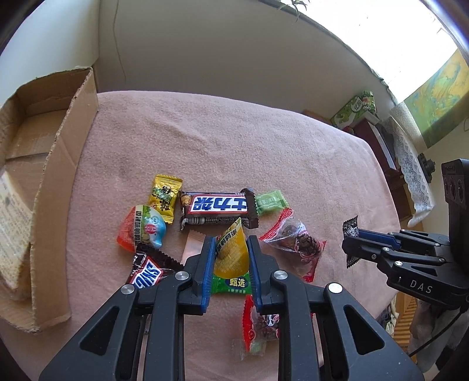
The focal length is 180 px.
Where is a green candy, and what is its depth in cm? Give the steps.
Location: (272, 201)
Endpoints: (269, 192), (273, 211)
Size in the image = √((273 - 269)² + (211 - 192)²) = 19 px
True size ≈ 2.2 cm
Depth = focal length × true size / size in the image = 180 × 2.2 / 19 = 20.8 cm
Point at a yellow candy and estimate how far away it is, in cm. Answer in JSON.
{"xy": [166, 187], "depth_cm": 16.5}
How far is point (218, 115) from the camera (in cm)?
22.8
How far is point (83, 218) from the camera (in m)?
0.128
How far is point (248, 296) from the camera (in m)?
0.139
